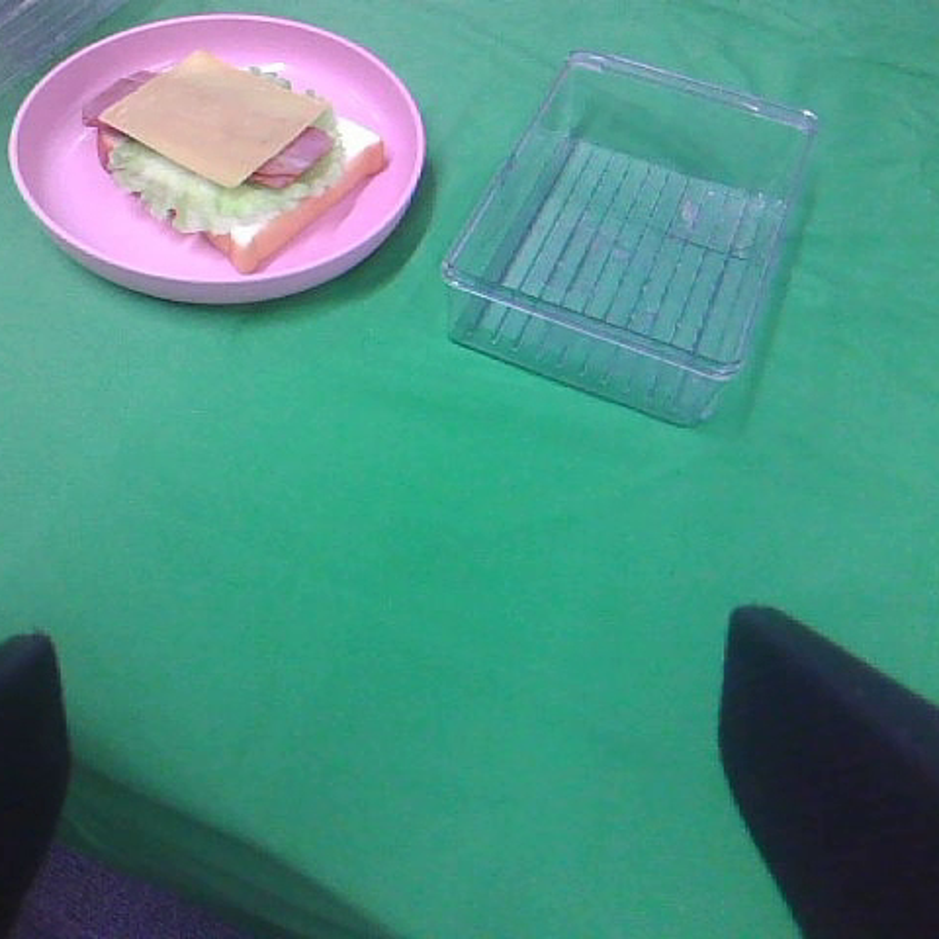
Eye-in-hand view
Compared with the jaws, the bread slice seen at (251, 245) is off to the left.
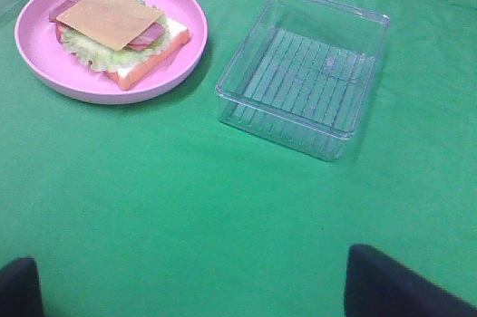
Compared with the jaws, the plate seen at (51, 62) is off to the left.
